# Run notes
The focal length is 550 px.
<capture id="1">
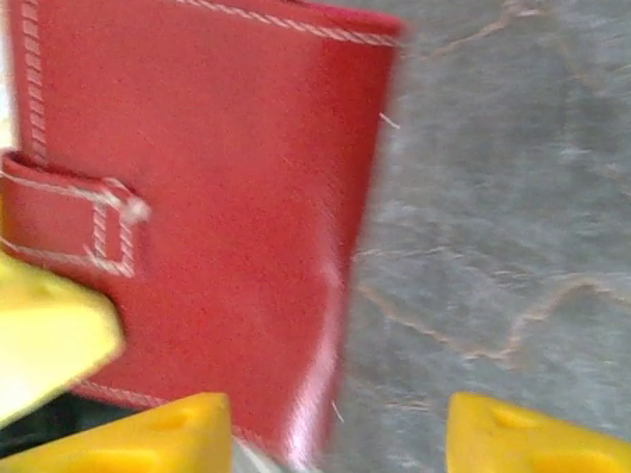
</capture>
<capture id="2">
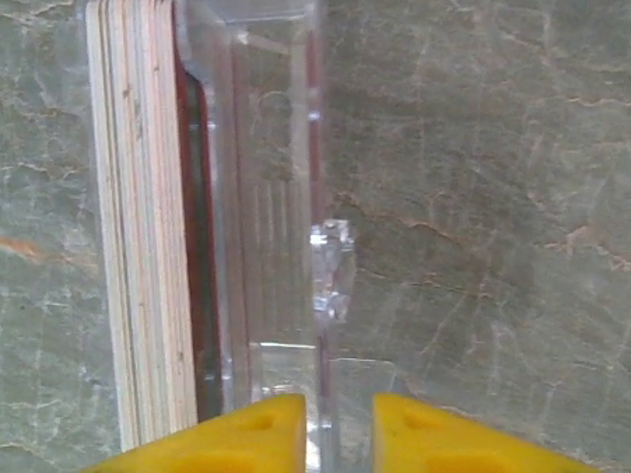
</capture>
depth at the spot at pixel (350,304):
18.5 cm
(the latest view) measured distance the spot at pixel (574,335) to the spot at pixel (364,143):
9.0 cm
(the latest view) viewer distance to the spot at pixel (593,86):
15.6 cm
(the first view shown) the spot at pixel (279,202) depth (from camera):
10.4 cm
